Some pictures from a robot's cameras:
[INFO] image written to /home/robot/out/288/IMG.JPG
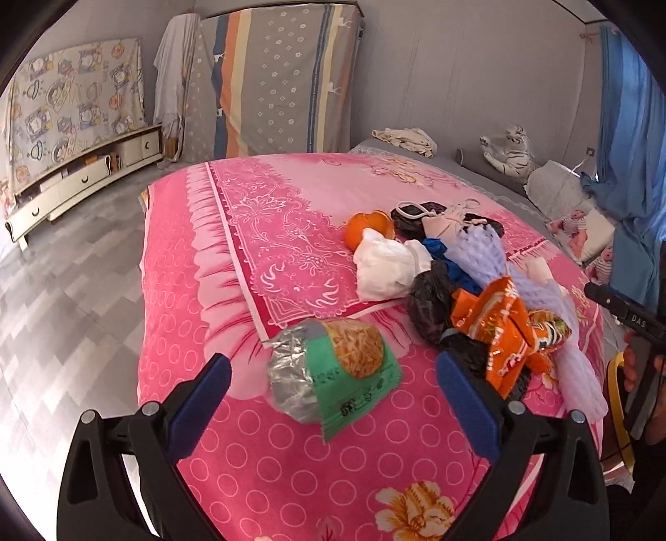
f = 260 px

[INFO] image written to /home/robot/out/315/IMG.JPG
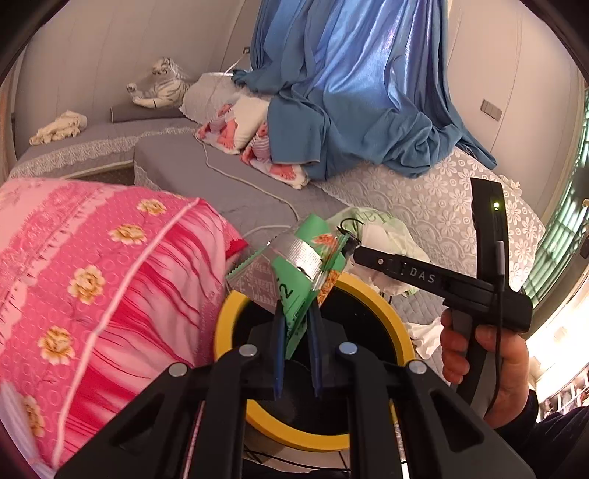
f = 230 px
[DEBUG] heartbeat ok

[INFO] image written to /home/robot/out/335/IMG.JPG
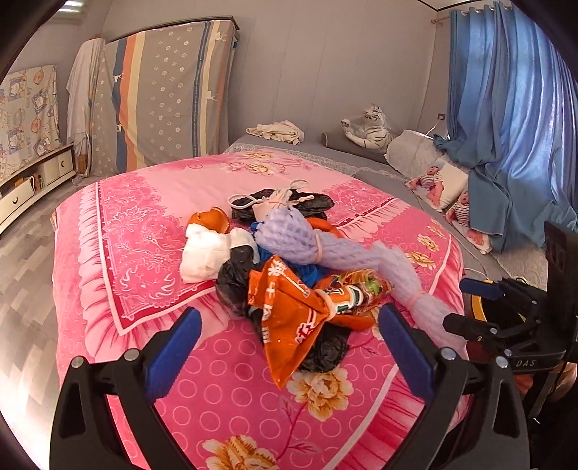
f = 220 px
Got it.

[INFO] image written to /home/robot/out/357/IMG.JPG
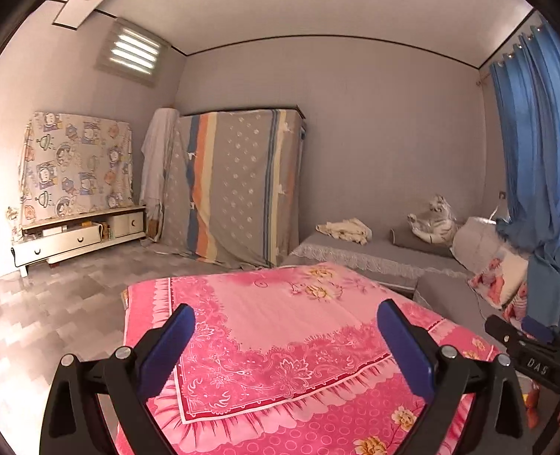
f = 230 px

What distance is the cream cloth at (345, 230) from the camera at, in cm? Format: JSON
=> {"estimate_cm": 203.8}
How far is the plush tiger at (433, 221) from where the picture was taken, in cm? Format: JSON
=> {"estimate_cm": 198.5}
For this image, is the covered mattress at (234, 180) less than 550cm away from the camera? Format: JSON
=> {"estimate": true}
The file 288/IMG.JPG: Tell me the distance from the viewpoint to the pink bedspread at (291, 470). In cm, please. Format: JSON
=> {"estimate_cm": 10.5}
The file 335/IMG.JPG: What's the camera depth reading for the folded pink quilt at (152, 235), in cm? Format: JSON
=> {"estimate_cm": 25.7}
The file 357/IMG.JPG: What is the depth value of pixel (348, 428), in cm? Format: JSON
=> {"estimate_cm": 20.6}
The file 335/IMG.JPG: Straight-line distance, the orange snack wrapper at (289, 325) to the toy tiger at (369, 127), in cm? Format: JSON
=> {"estimate_cm": 240.2}
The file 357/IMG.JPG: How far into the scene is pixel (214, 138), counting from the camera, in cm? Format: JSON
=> {"estimate_cm": 227.9}
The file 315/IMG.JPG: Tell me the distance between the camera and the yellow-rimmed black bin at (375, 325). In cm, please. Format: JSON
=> {"estimate_cm": 33.6}
